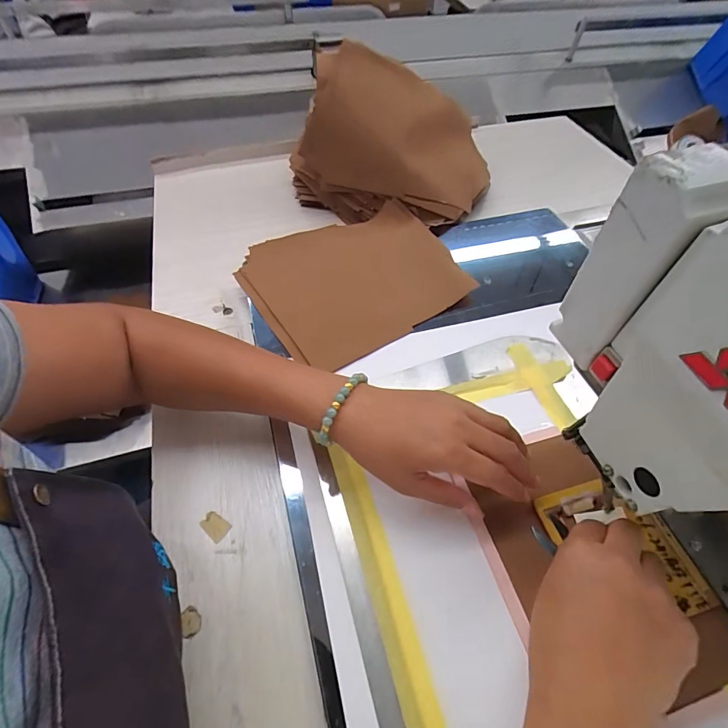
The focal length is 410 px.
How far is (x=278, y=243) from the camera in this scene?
54.3 centimetres

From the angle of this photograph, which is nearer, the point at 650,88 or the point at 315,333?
the point at 315,333

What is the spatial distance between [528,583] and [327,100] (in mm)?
603

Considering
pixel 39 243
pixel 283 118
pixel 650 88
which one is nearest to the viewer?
pixel 39 243

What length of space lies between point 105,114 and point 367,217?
0.806 m

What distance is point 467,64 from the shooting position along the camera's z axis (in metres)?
1.090

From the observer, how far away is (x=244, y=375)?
329 mm

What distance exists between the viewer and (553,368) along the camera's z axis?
1.392 feet

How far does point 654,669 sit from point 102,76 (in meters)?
1.373

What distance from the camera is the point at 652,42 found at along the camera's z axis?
117.1cm

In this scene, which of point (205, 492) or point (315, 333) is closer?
point (205, 492)

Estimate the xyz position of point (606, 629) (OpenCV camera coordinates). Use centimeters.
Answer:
(13.1, 14.4, 22.0)

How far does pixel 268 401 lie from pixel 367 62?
1.637 feet

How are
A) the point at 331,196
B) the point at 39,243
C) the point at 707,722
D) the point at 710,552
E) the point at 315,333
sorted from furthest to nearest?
the point at 39,243, the point at 331,196, the point at 315,333, the point at 710,552, the point at 707,722

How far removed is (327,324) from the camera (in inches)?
17.84

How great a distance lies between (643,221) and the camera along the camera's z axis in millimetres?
207

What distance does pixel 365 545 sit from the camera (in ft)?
1.065

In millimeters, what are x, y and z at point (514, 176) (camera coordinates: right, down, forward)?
(314, -392, 849)

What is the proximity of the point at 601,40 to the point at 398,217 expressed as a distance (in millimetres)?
1102

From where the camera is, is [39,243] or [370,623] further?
[39,243]

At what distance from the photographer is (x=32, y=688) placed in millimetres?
172

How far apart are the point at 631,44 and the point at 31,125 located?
1588mm

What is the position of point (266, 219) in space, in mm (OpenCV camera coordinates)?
(-161, -238, 671)
